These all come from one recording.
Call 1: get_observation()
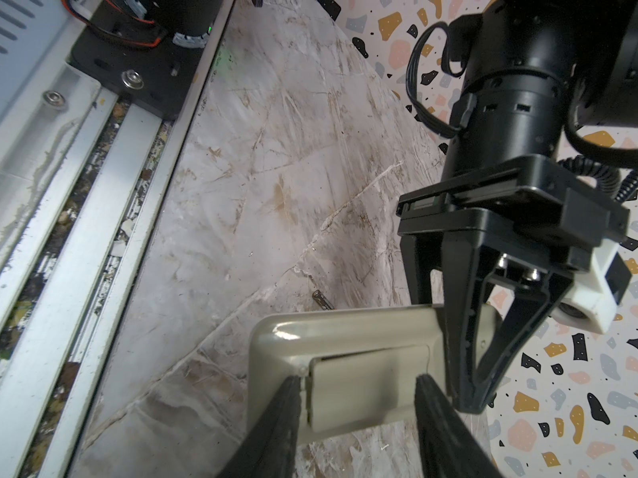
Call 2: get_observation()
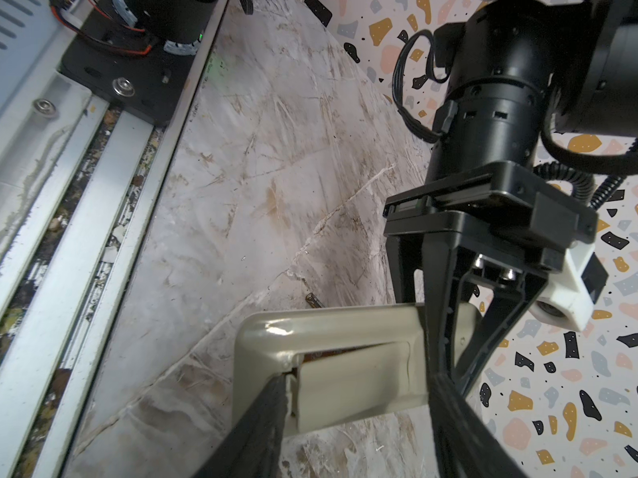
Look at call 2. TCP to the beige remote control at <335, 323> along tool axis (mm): 29
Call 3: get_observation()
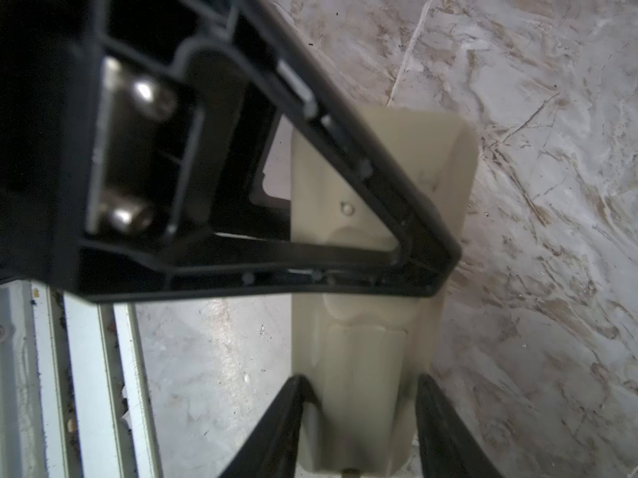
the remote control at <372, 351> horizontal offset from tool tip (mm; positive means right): 5
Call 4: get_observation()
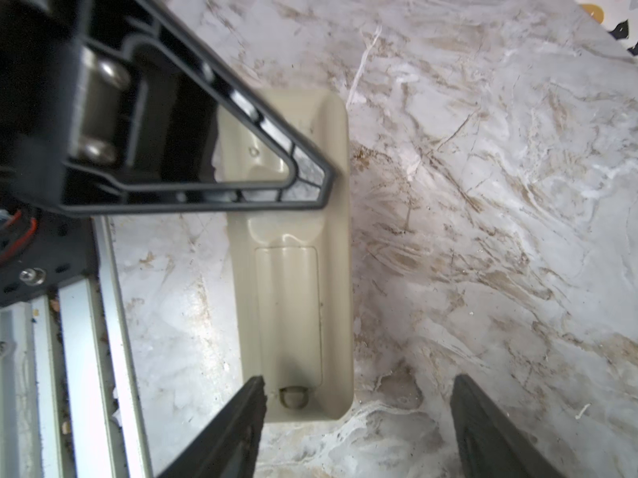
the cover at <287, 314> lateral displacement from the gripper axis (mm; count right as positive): -27
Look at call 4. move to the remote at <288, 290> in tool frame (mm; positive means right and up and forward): (-26, 23, 22)
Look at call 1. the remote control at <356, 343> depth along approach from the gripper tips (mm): 20
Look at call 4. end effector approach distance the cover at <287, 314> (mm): 19
